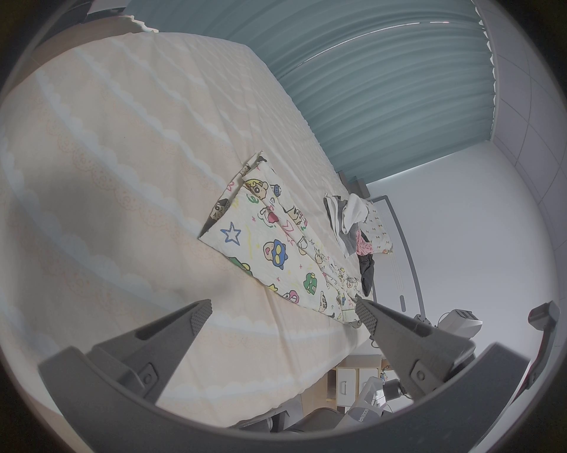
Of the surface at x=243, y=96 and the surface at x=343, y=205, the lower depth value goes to the surface at x=243, y=96.
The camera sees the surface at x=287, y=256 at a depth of 24.8 centimeters.
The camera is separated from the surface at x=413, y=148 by 137.4 centimeters.
